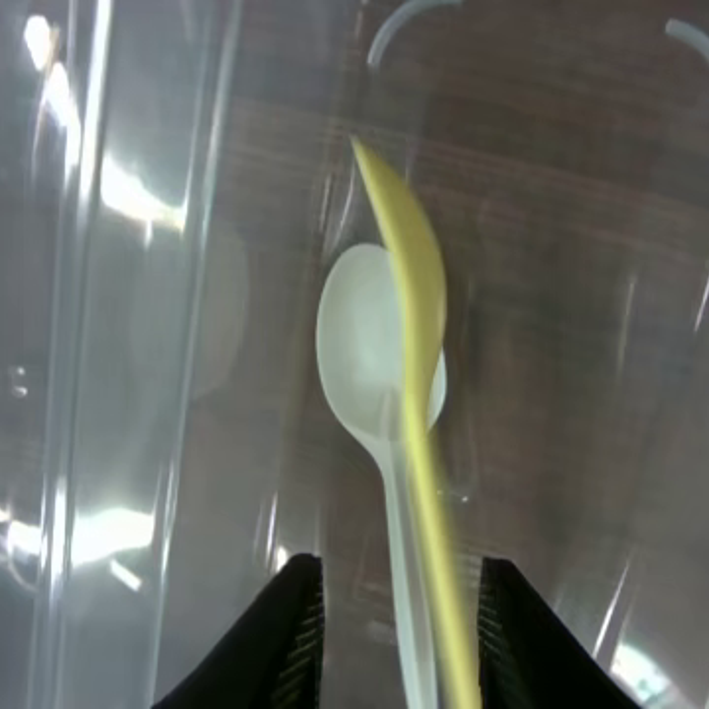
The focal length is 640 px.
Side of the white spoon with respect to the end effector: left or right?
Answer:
left
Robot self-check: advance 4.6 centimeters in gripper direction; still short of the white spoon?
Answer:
yes
